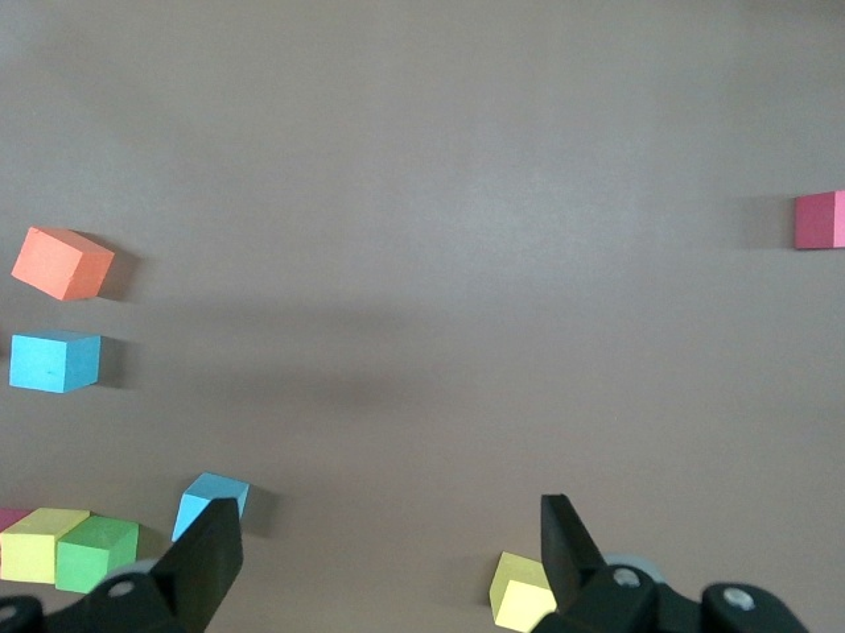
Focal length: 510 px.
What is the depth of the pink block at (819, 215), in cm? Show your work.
Physical size ≈ 5.9 cm
Edge pixels: (819, 194), (819, 248)
Apparent size = 248 - 194 = 54 px
Depth = focal length · physical size / apparent size = 510 · 5.9 / 54 = 55.7 cm
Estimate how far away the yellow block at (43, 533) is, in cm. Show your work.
Physical size ≈ 8.5 cm
Edge pixels: (40, 582), (46, 507)
Apparent size = √((46 - 40)² + (582 - 507)²) = 75 px
Depth = focal length · physical size / apparent size = 510 · 8.5 / 75 = 57.8 cm
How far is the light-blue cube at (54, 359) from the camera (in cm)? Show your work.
Physical size ≈ 7.2 cm
Edge pixels: (53, 392), (56, 330)
Apparent size = √((56 - 53)² + (392 - 330)²) = 62 px
Depth = focal length · physical size / apparent size = 510 · 7.2 / 62 = 59.2 cm
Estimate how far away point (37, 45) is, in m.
0.581
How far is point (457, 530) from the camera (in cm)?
63.9
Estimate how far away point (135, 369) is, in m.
0.622
